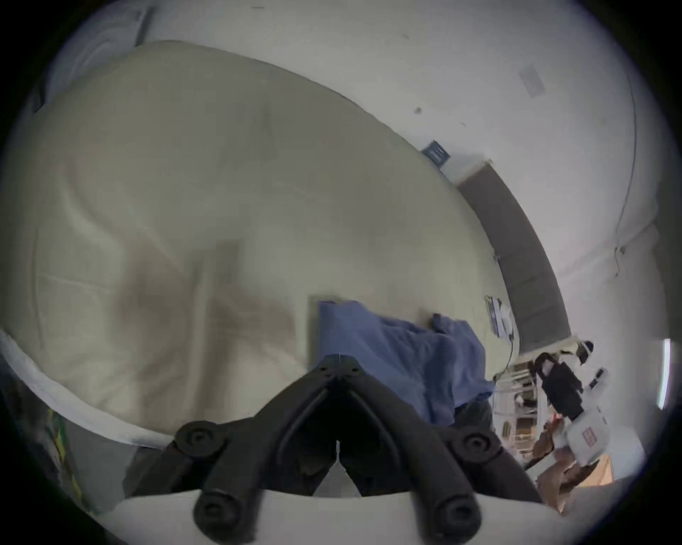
point <189, 342> depth from viewpoint = 12.3 centimeters
farther item, point <460, 275> vs point <261, 378> = Point <460, 275>
farther from camera (point <229, 156> vs point <325, 139>) = Point <325, 139>
measured depth of point <258, 321> = 16.4 centimeters
